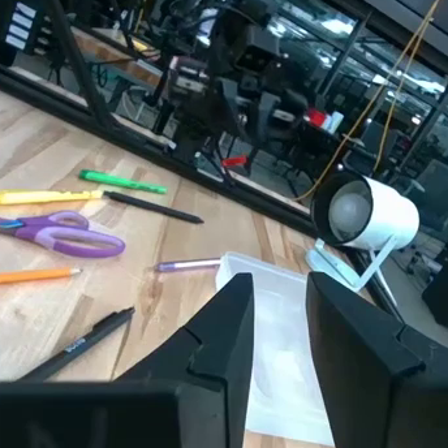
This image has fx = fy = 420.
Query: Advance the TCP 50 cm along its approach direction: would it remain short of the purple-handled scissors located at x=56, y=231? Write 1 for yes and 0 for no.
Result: 0
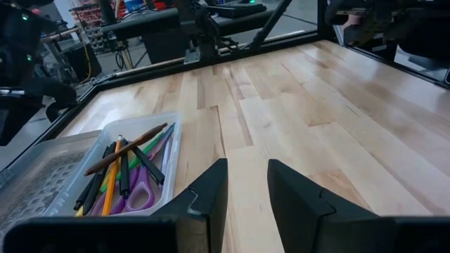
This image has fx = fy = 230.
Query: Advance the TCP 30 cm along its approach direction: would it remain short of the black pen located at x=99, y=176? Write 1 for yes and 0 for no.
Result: 0
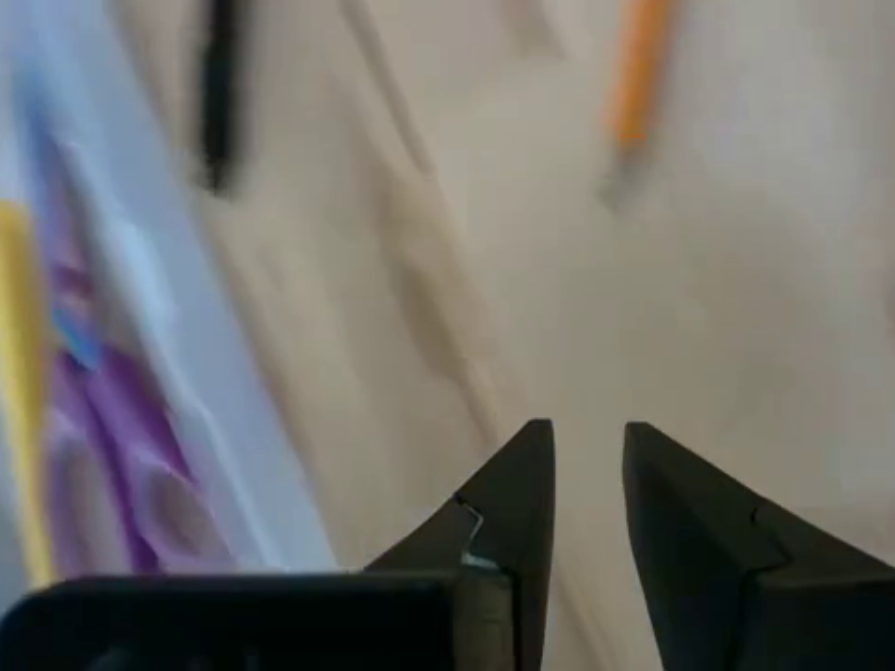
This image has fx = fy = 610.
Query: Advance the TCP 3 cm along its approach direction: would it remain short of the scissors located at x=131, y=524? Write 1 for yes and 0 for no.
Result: 1
